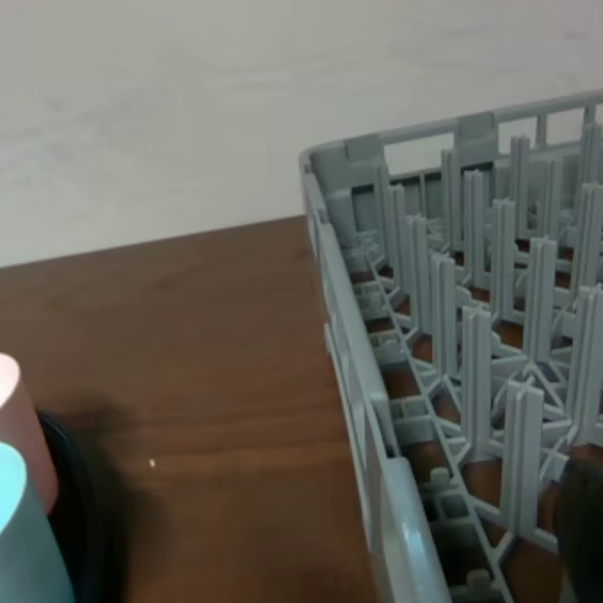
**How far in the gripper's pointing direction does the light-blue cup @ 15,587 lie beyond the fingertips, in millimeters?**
75

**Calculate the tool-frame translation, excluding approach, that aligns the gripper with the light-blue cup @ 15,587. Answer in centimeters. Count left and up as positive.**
9.1, -11.2

